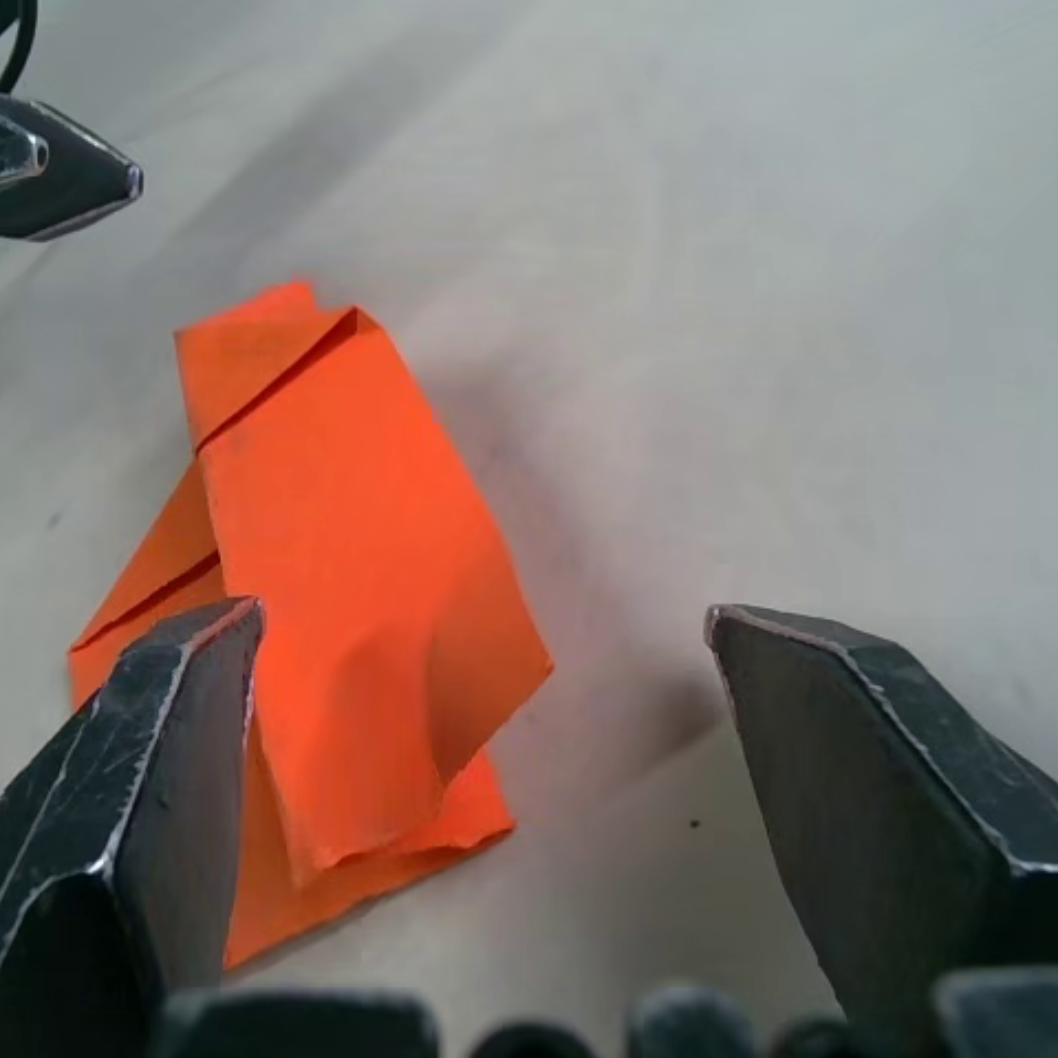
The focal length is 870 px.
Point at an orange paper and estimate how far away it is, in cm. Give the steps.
Location: (327, 501)
Opposite edges: (196, 453), (428, 871)
Span in pixels = sqrt((428 - 196)**2 + (871 - 453)**2) = 478 px
Physical span ~ 7.3 cm
Depth = focal length * physical span / span in pixels = 870 * 7.3 / 478 = 13.3 cm
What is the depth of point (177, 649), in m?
0.078
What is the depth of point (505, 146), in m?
0.197
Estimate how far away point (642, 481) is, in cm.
13.0
